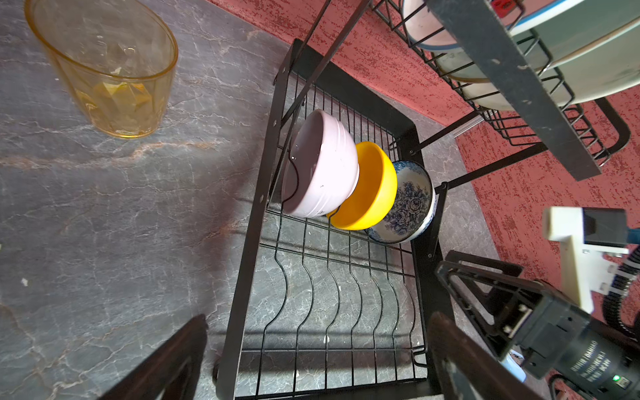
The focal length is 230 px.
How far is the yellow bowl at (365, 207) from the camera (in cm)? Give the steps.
Real size ≈ 9.2 cm
Opposite edges: (351, 230), (383, 152)
Apparent size = √((383 - 351)² + (230 - 152)²) = 84 px
Depth = focal length · real size / apparent size = 230 · 9.2 / 84 = 25.2 cm
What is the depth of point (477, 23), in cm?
11.5
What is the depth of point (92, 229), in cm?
18.9
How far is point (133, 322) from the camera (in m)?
0.18
